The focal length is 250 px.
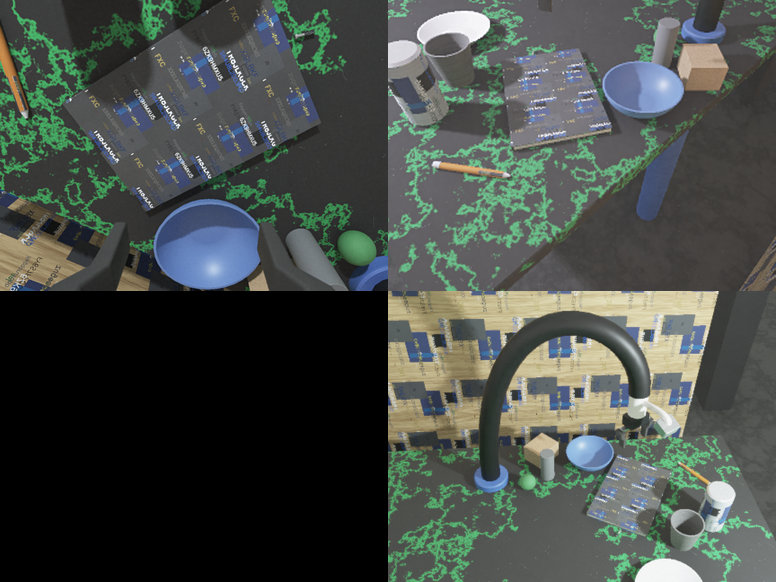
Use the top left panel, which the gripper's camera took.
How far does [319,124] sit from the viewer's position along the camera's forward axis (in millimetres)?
286

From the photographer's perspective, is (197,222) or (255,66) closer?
(255,66)

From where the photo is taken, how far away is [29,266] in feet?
1.791

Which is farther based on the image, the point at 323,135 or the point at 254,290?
the point at 254,290

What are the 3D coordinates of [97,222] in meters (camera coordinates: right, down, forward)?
(-0.130, 0.103, 0.333)

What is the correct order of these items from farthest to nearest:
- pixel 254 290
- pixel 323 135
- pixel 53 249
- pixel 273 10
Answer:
pixel 53 249 > pixel 254 290 > pixel 323 135 > pixel 273 10

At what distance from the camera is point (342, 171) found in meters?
0.307

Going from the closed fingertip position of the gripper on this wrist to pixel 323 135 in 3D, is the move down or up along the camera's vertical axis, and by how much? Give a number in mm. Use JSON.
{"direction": "up", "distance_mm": 57}

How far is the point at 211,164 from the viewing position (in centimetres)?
29.2

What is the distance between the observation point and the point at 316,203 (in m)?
0.324

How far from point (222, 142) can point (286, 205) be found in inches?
5.07

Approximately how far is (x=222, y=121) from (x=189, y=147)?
0.048m

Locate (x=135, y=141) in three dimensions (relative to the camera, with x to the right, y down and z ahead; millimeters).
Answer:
(-66, -5, 281)

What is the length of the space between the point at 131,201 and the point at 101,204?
1.58 inches

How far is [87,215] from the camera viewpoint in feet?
1.082

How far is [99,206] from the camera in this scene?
12.77 inches

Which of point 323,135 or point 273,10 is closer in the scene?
point 273,10

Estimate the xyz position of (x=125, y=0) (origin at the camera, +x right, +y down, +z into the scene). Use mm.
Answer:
(-66, -141, 241)

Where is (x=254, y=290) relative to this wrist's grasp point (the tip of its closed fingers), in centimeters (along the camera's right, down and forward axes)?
(8.1, 14.5, 20.4)

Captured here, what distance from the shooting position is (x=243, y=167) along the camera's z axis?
305mm

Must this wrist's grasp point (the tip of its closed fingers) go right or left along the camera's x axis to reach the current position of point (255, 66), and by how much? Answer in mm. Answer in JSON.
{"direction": "right", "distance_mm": 63}

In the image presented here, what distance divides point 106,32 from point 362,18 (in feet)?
0.845

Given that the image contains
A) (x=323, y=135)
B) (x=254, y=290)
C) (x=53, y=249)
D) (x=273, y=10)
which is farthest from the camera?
(x=53, y=249)

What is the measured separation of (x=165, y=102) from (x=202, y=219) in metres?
0.162

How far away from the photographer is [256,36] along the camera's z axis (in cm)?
24.3

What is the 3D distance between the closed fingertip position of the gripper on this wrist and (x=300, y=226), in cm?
26.7

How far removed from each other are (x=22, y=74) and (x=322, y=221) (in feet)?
1.329
